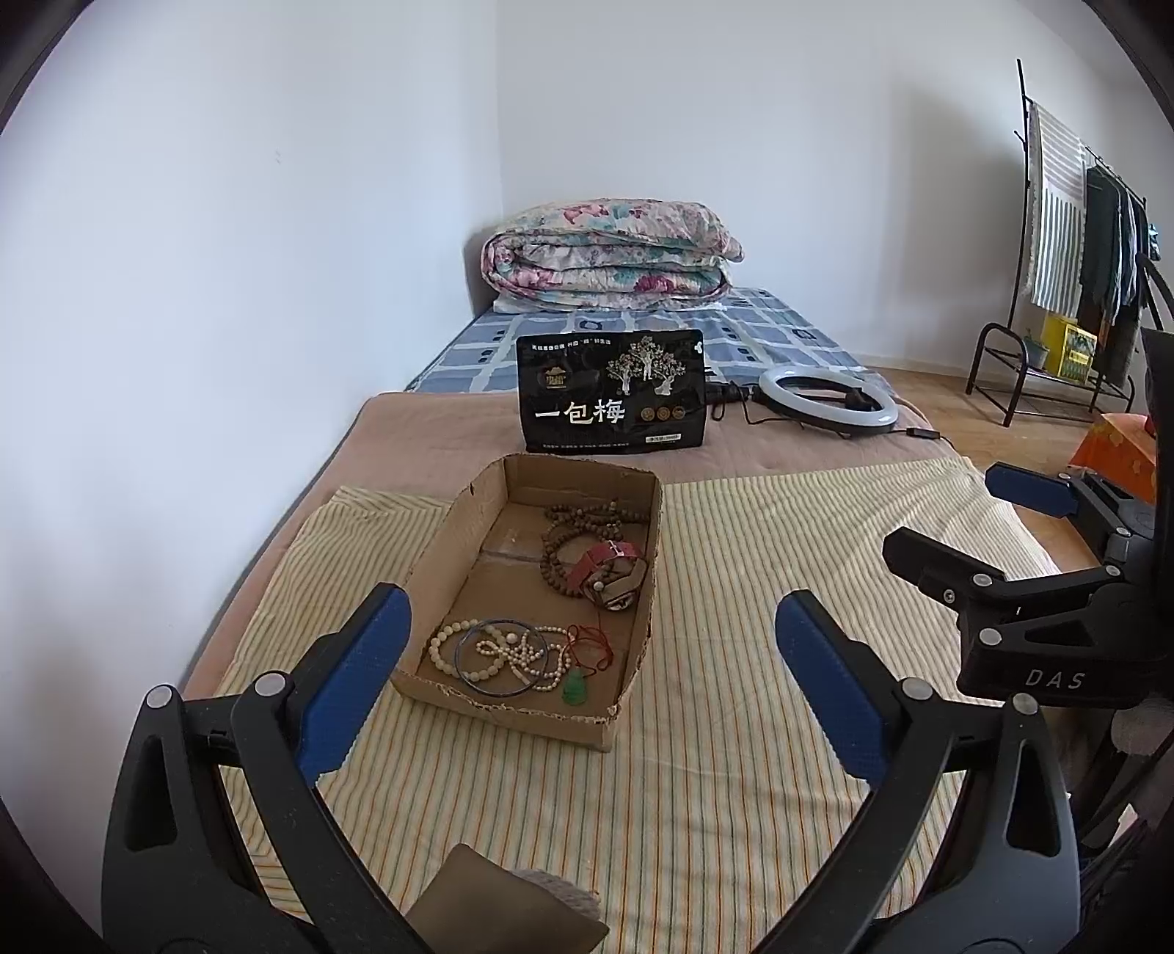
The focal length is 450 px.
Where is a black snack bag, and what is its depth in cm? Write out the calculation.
Pixel: (593, 392)
Endpoints: (519, 395), (703, 389)
Span in pixels = √((703 − 519)² + (395 − 389)²) = 184 px
Real span ≈ 23.1 cm
Depth = focal length × real span ÷ span in pixels = 450 × 23.1 ÷ 184 = 56.5 cm
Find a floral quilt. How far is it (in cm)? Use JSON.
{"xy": [601, 253], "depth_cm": 117.3}
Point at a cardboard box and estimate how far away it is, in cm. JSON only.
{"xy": [478, 568], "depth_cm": 40.5}
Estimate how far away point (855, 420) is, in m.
0.583
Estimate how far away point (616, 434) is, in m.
0.573
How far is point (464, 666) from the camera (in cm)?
31.1
